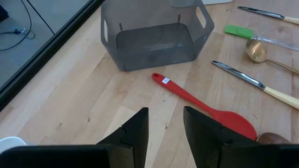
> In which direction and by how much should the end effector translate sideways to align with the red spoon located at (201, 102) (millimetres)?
Best guess: 77 mm to the right.
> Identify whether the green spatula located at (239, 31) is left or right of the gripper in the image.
Right!
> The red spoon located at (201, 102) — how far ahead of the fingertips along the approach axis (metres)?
Around 0.140 m forward.
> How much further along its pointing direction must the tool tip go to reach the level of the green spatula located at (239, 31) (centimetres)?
The green spatula located at (239, 31): 27.5 cm.
